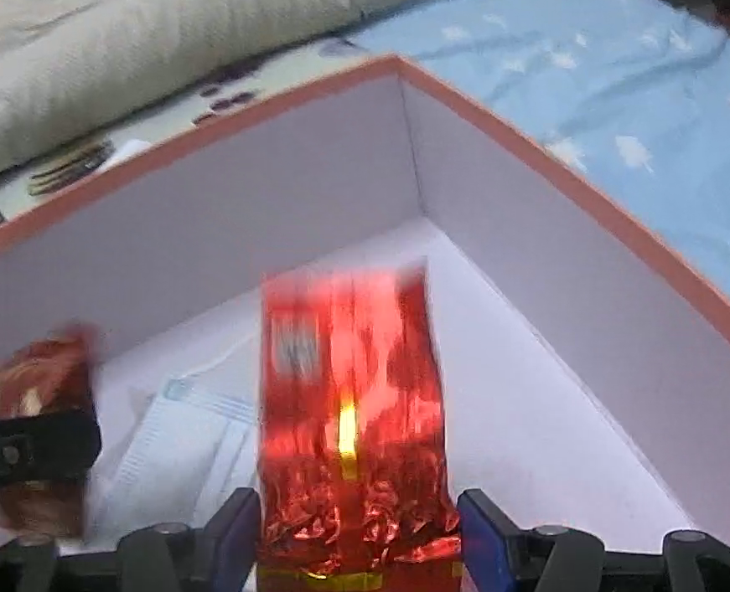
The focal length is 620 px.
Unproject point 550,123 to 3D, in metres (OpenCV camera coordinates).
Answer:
(0.146, -0.139, 0.467)

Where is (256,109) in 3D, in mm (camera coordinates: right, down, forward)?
(-57, -101, 322)

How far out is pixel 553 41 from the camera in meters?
0.565

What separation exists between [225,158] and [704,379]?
25.8cm

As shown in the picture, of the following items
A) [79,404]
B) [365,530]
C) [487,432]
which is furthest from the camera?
[487,432]

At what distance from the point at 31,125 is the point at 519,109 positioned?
458 millimetres

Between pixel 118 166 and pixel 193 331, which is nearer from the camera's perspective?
pixel 118 166

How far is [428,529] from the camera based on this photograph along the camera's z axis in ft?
0.452

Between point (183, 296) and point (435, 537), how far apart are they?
0.270 meters

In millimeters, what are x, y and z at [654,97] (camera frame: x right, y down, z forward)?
(247, -175, 476)

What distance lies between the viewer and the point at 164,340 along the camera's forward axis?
1.224 ft

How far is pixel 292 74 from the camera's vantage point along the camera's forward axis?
586 mm

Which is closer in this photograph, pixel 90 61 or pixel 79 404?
pixel 79 404

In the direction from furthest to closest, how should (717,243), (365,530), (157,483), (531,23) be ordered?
(531,23) → (717,243) → (157,483) → (365,530)

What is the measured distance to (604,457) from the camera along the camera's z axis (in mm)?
266

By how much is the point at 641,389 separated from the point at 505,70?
38.0 cm

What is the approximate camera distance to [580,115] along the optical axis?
18.46 inches

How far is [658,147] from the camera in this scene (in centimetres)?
42.8

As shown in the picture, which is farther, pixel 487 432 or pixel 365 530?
pixel 487 432

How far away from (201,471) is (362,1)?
1.834 feet

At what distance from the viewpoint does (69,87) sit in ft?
1.795

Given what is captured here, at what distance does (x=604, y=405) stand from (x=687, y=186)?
0.207 m

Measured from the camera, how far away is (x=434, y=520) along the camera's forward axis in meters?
0.139
